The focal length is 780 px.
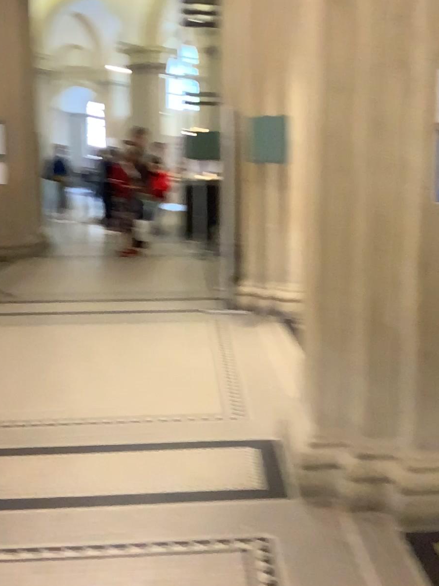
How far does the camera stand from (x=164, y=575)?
2.85 metres

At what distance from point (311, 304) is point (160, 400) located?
5.13ft

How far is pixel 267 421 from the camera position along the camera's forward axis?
14.5 feet

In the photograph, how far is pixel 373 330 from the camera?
10.8 feet

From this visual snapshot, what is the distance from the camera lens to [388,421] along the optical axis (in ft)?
10.8

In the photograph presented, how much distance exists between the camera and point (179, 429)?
435 centimetres

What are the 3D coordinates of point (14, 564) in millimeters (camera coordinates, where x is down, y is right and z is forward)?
(997, -752, 2952)

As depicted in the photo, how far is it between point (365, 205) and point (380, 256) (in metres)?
0.22

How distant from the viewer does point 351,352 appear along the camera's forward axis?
3354 millimetres

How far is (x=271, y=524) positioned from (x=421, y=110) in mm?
1764

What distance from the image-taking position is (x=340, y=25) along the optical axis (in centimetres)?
316

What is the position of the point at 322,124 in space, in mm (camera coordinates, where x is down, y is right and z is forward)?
(-718, 439, 3293)

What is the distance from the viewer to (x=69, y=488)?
3603 mm

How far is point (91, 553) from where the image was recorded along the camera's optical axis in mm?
3010

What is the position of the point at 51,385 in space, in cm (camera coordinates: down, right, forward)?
(57, -104, 492)
